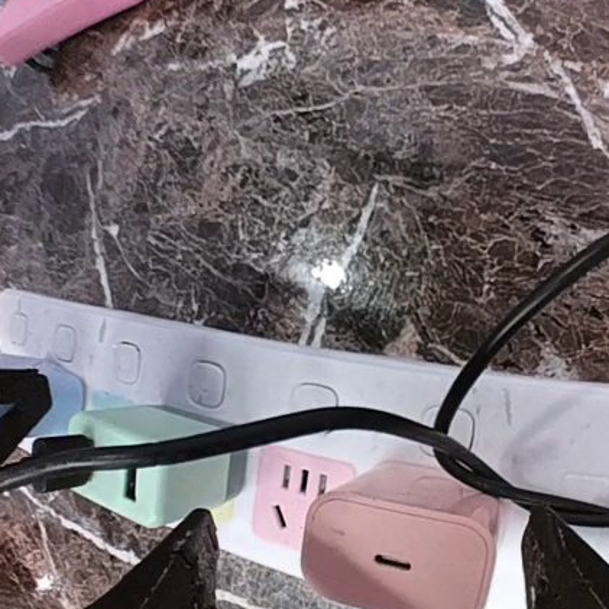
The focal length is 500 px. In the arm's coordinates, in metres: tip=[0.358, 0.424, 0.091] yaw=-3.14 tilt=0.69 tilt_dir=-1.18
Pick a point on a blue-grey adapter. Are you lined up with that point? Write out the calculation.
Blue-grey adapter: at (52, 401)
Spot straight below the gripper: (371, 535)
Offset right in the image ≈ -0.145 m
Offset up in the image ≈ 0.019 m
Image right, in the arm's axes = (cos(yaw), sin(yaw)) = (cos(-3.14), sin(-3.14)) = (-1.000, -0.002)
Image up, in the arm's axes = (-sin(yaw), cos(yaw)) = (0.002, -1.000)
Move = offset right * image right + offset up * image up = -0.145 * (-1.000, -0.002) + 0.019 * (0.002, -1.000) = (0.145, -0.019) m
Goal = tip + move = (0.358, 0.424) + (0.145, -0.019) = (0.503, 0.405) m
Length of the move = sqrt(0.145^2 + (-0.019)^2) = 0.146 m
Lined up (within 0.02 m)? 0.146 >= 0.02, so no
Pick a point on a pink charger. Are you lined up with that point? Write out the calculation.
Pink charger: at (398, 544)
Spot straight below the gripper: (371, 535)
Offset right in the image ≈ 0.005 m
Offset up in the image ≈ -0.002 m
Image right, in the arm's axes = (cos(yaw), sin(yaw)) = (cos(-3.14), sin(-3.14)) = (-1.000, -0.002)
Image up, in the arm's axes = (-sin(yaw), cos(yaw)) = (0.002, -1.000)
Move = offset right * image right + offset up * image up = 0.005 * (-1.000, -0.002) + (-0.002) * (0.002, -1.000) = (-0.005, 0.002) m
Goal = tip + move = (0.358, 0.424) + (-0.005, 0.002) = (0.353, 0.426) m
Length of the move = sqrt((-0.005)^2 + 0.002^2) = 0.005 m
Lined up (within 0.02 m)? 0.005 < 0.02, so yes
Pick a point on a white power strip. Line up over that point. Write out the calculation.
White power strip: at (371, 384)
Spot straight below the gripper: (371, 535)
Offset right in the image ≈ -0.014 m
Offset up in the image ≈ 0.031 m
Image right, in the arm's axes = (cos(yaw), sin(yaw)) = (cos(-3.14), sin(-3.14)) = (-1.000, -0.002)
Image up, in the arm's axes = (-sin(yaw), cos(yaw)) = (0.002, -1.000)
Move = offset right * image right + offset up * image up = -0.014 * (-1.000, -0.002) + 0.031 * (0.002, -1.000) = (0.014, -0.031) m
Goal = tip + move = (0.358, 0.424) + (0.014, -0.031) = (0.372, 0.393) m
Length of the move = sqrt(0.014^2 + (-0.031)^2) = 0.034 m
Lined up before the move (within 0.02 m)? 0.034 >= 0.02, so no
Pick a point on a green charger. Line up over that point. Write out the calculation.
Green charger: at (158, 479)
Spot straight below the gripper: (371, 535)
Offset right in the image ≈ -0.058 m
Offset up in the image ≈ 0.005 m
Image right, in the arm's axes = (cos(yaw), sin(yaw)) = (cos(-3.14), sin(-3.14)) = (-1.000, -0.002)
Image up, in the arm's axes = (-sin(yaw), cos(yaw)) = (0.002, -1.000)
Move = offset right * image right + offset up * image up = -0.058 * (-1.000, -0.002) + 0.005 * (0.002, -1.000) = (0.058, -0.005) m
Goal = tip + move = (0.358, 0.424) + (0.058, -0.005) = (0.416, 0.419) m
Length of the move = sqrt(0.058^2 + (-0.005)^2) = 0.058 m
Lined up before the move (within 0.02 m)? 0.058 >= 0.02, so no
